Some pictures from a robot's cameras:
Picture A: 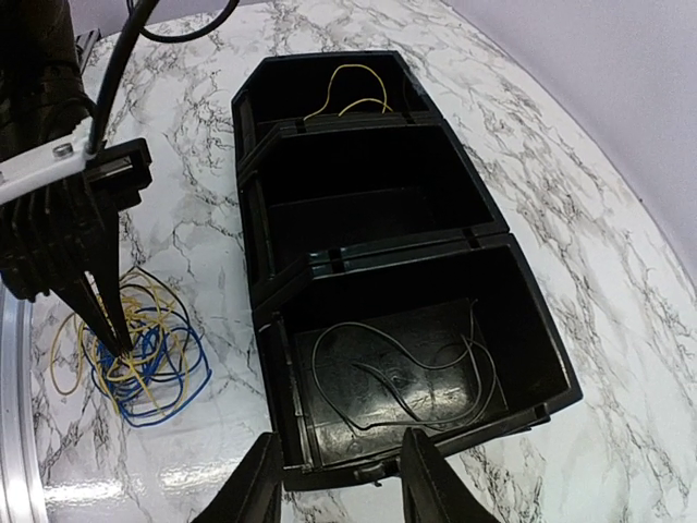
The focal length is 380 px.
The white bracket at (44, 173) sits 9.4 cm from the camera.
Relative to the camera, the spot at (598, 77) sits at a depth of 41.8 cm.
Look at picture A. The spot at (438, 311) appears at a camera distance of 28.6 cm.
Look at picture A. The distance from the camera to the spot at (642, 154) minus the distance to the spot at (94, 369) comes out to 14.9 cm.
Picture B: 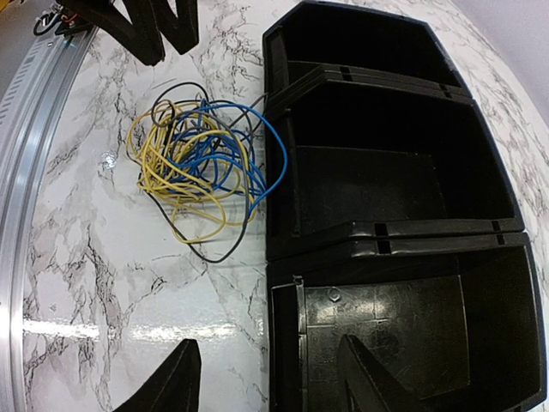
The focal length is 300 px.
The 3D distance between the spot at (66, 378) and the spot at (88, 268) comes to 9.1 cm.
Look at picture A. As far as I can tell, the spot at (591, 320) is 29.5 cm from the camera.
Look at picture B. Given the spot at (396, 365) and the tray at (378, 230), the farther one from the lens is the spot at (396, 365).
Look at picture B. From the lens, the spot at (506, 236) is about 14.8 cm away.
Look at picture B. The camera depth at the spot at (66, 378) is 16.1 cm.
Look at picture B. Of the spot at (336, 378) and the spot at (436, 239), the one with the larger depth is the spot at (336, 378).
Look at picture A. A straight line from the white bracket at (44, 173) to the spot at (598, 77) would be 62.4 cm long.
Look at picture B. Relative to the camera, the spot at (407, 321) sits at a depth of 19.6 cm.
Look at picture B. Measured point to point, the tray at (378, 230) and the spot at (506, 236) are 9.8 cm apart.
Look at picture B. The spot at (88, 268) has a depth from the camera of 19.9 cm.
